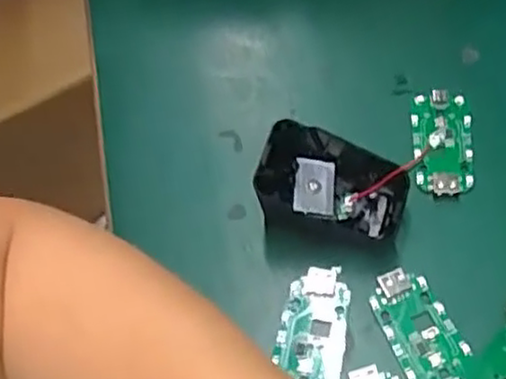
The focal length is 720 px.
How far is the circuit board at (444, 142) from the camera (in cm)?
37.3
